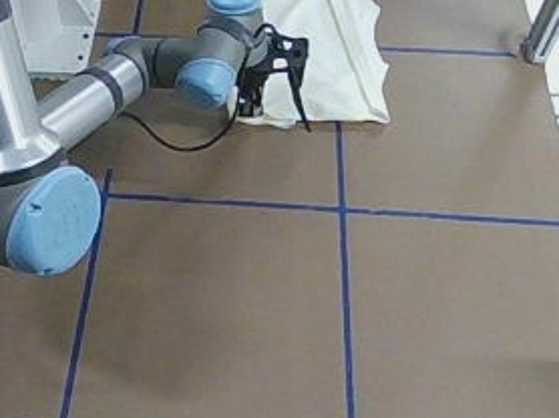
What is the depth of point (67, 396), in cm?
104.8
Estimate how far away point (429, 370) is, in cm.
106.9
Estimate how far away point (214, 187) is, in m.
1.26
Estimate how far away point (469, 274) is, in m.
1.17
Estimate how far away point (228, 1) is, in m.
1.03
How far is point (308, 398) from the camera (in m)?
1.05
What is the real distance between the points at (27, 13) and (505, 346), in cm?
100.2
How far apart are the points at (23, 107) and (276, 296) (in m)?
0.56
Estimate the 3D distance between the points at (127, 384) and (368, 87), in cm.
71.2
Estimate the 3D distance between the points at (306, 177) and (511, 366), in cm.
43.9
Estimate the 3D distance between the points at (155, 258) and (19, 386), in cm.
28.4
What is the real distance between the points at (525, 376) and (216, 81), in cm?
60.9
